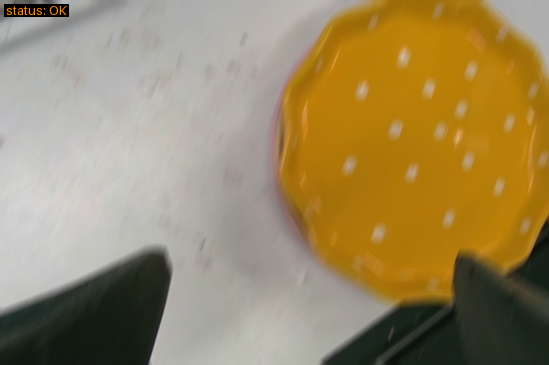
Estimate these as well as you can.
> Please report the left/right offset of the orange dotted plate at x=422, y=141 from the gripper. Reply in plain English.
Roughly 6.6 cm to the right for the orange dotted plate at x=422, y=141.
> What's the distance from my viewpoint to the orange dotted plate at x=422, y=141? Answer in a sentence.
It's roughly 31.4 cm from the lens.
